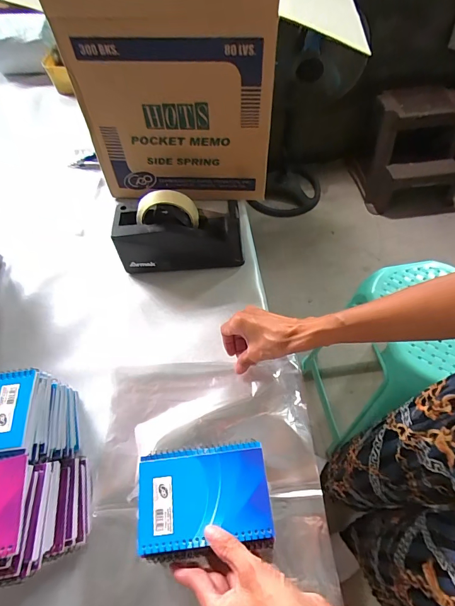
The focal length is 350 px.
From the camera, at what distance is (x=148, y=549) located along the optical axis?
1.114ft

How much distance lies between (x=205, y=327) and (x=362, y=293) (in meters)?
0.51

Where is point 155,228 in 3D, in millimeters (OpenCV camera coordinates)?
(-110, -114, 542)

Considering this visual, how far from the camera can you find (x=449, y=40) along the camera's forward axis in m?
1.90

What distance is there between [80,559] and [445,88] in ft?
8.17

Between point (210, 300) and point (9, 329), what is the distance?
327mm

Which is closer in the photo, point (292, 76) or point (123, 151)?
point (123, 151)

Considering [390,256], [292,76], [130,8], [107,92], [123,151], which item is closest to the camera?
[130,8]

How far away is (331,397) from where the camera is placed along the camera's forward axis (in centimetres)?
138.9

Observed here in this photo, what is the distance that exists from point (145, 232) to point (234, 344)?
0.22 metres

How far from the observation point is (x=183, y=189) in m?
0.69

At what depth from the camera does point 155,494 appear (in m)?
0.36

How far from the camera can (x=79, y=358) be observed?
1.717 feet

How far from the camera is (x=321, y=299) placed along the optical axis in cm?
169.8

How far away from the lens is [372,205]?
2.01 metres

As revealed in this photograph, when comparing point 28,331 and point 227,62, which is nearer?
point 227,62

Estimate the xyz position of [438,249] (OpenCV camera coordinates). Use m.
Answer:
(1.130, -0.285, 1.883)

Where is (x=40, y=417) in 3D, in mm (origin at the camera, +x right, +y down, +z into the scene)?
(-210, 128, 395)

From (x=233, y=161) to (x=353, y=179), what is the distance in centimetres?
169.5

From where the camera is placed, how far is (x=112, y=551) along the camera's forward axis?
386mm

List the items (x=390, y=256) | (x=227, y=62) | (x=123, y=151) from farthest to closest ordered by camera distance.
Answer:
1. (x=390, y=256)
2. (x=123, y=151)
3. (x=227, y=62)

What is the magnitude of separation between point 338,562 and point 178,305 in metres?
0.95

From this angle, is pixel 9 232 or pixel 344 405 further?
pixel 344 405
